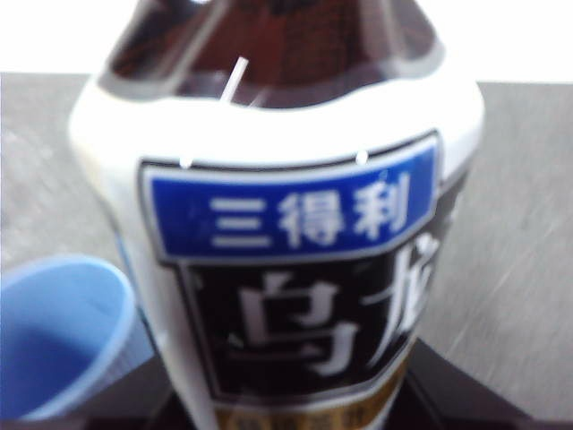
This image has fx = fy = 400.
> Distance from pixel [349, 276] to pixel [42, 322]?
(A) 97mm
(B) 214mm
B
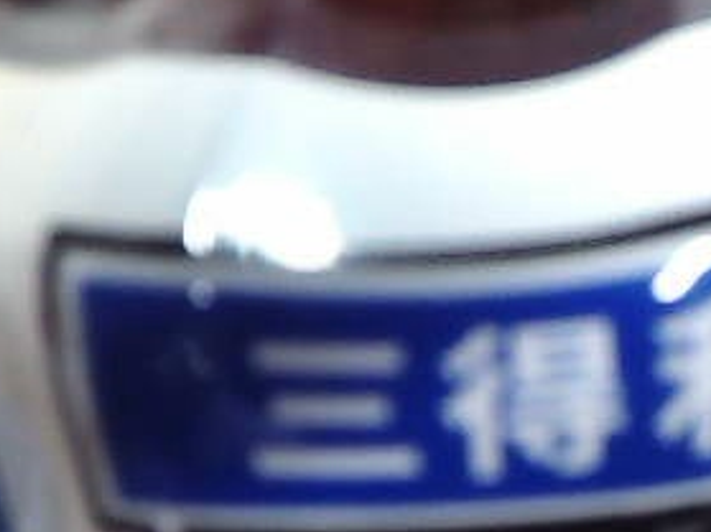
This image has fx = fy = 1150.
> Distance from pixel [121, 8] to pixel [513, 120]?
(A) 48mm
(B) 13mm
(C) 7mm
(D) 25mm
D
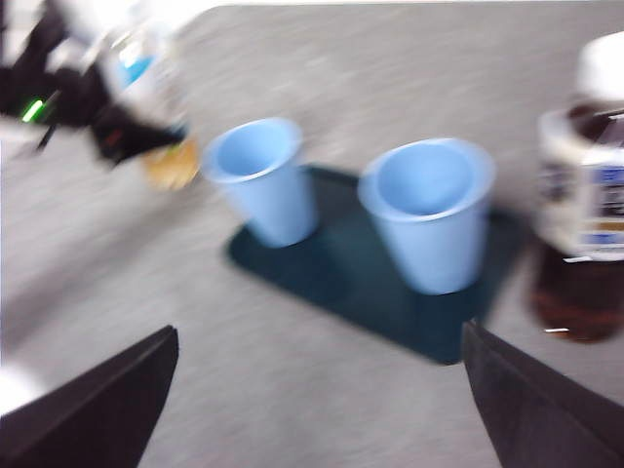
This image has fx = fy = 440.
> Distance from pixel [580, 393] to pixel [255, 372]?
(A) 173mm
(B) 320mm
B
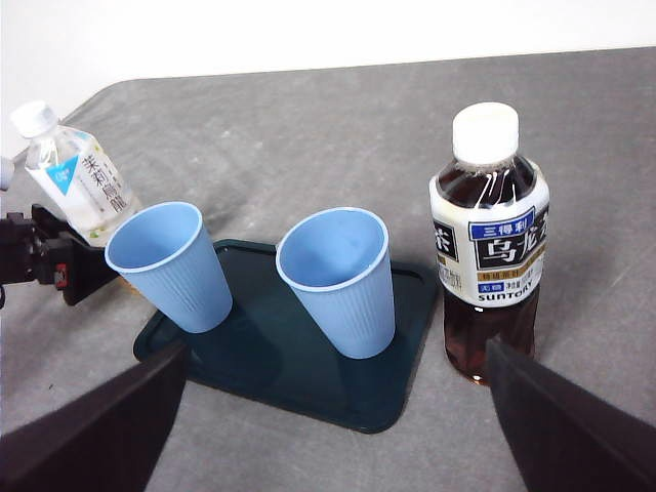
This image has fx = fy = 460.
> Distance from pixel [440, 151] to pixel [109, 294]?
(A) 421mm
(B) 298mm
A
